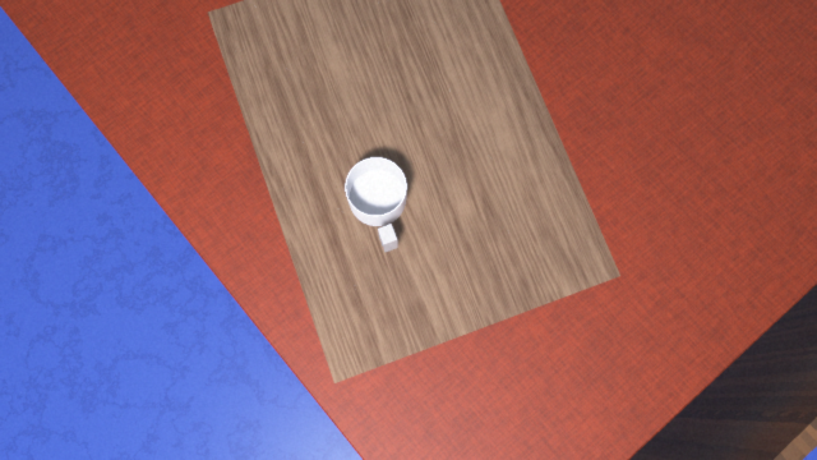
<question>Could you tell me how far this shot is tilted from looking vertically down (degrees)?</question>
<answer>13 degrees</answer>
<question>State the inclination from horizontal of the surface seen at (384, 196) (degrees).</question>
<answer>0 degrees</answer>
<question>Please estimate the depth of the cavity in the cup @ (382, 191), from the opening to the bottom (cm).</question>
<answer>5 cm</answer>
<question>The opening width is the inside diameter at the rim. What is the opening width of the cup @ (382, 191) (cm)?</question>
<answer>7 cm</answer>
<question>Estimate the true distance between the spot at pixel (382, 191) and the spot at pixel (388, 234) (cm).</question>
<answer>8 cm</answer>
